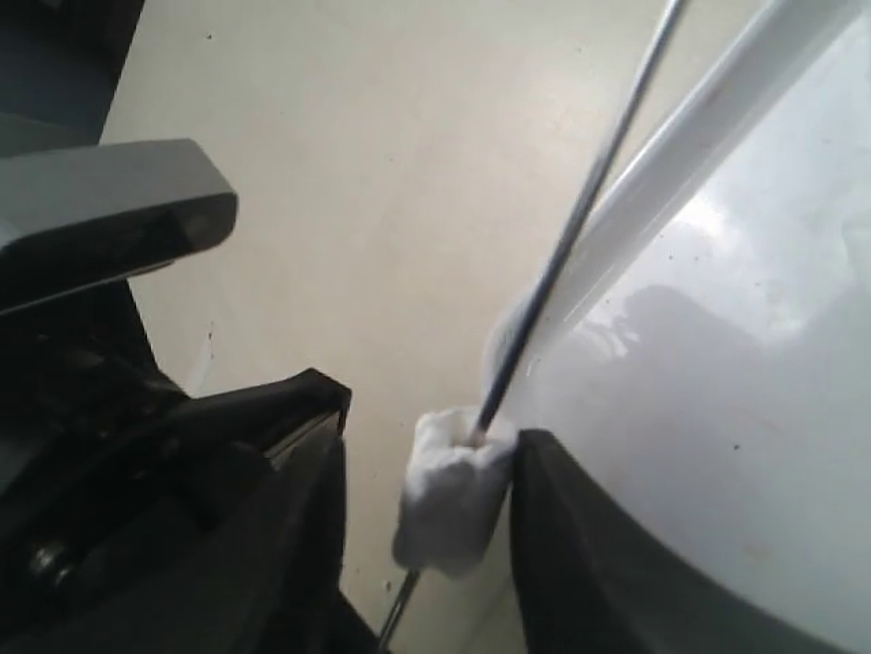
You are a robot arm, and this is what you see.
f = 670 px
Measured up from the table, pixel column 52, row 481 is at fifteen centimetres.
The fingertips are ten centimetres off the table.
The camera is eighteen centimetres above the table.
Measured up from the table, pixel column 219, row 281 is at zero centimetres.
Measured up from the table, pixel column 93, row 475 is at fourteen centimetres.
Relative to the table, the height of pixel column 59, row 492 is fifteen centimetres.
